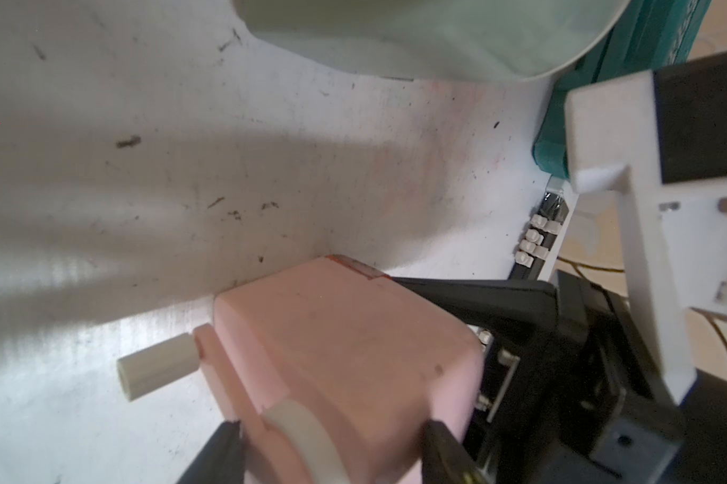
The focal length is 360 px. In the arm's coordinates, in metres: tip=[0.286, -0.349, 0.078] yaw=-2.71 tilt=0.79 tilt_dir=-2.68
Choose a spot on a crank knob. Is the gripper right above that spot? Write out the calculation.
Crank knob: pixel (155, 374)
Going straight down, the gripper lands at: (332, 440)
Offset right in the image ≈ -0.026 m
Offset up in the image ≈ 0.004 m
Image right, in the arm's axes = (cos(yaw), sin(yaw)) = (cos(-2.71), sin(-2.71)) = (-0.908, -0.418)
Image up, in the arm's axes = (-sin(yaw), cos(yaw)) = (0.418, -0.908)
Move = offset right × image right + offset up × image up = -0.026 × (-0.908, -0.418) + 0.004 × (0.418, -0.908) = (0.025, 0.007) m
New position = tip + move = (0.286, -0.349) + (0.025, 0.007) = (0.311, -0.342) m
Distance to move = √(0.025² + 0.007²) = 0.026 m
Lined up (within 0.02 m)? 0.026 ≥ 0.02, so no
